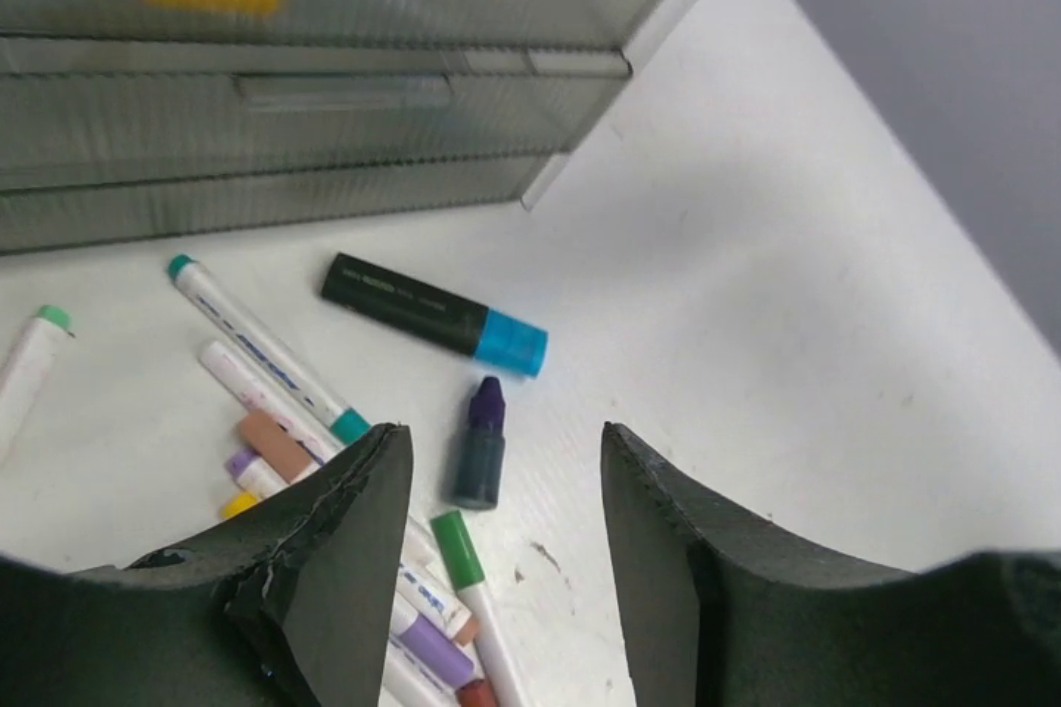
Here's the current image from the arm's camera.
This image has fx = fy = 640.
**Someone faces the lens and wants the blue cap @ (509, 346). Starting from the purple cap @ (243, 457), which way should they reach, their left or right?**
left

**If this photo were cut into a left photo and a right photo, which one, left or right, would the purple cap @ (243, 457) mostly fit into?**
left

